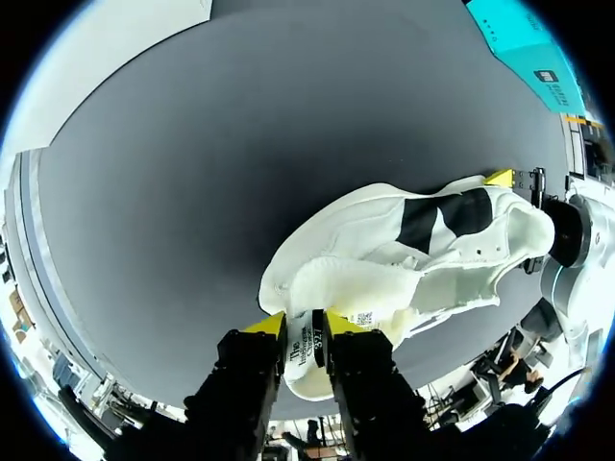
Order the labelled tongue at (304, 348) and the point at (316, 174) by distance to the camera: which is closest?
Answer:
The labelled tongue at (304, 348).
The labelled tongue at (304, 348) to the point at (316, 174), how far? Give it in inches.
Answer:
About 5.1 in.
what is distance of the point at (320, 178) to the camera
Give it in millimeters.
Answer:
About 164 mm.
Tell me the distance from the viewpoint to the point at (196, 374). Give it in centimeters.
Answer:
About 24.2 cm.
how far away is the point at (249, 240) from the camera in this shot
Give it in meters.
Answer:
About 0.178 m.
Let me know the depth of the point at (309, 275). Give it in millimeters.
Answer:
About 109 mm.
